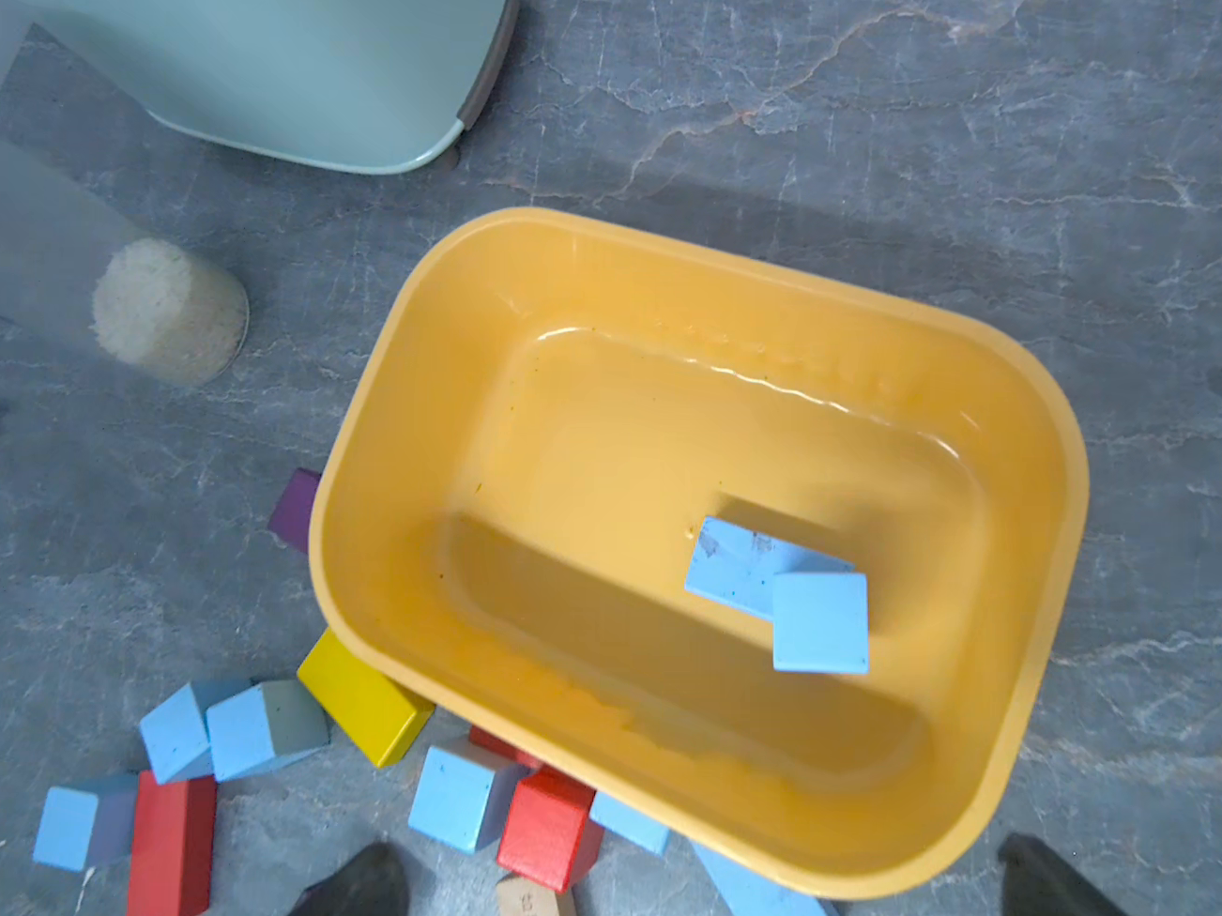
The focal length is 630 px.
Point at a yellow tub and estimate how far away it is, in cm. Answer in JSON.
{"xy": [617, 383], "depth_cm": 28.0}
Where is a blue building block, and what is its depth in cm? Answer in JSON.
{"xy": [84, 825], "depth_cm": 27.4}
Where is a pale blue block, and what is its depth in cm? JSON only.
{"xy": [735, 563], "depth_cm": 24.1}
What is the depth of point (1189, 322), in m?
0.24
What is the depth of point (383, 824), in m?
0.28
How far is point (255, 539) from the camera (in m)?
0.32
